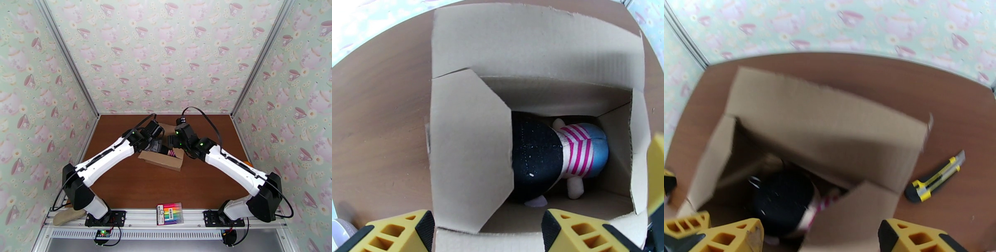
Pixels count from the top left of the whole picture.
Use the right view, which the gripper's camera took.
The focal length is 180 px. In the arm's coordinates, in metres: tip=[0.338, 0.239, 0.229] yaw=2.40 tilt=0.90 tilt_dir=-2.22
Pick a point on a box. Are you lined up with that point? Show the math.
Box: at (830, 125)
Going straight down, the gripper lands at: (833, 221)
Offset right in the image ≈ -0.001 m
Offset up in the image ≈ 0.084 m
Image right, in the arm's axes = (cos(yaw), sin(yaw)) = (cos(2.40), sin(2.40)) = (-0.737, 0.675)
Image up, in the arm's axes = (-sin(yaw), cos(yaw)) = (-0.675, -0.737)
Move = offset right × image right + offset up × image up = -0.001 × (-0.737, 0.675) + 0.084 × (-0.675, -0.737) = (-0.056, -0.063) m
New position = tip + move = (0.338, 0.239) + (-0.056, -0.063) = (0.282, 0.176) m
Distance to move = √((-0.056)² + (-0.063)²) = 0.084 m
Lined up (within 0.02 m)? 0.084 ≥ 0.02, so no
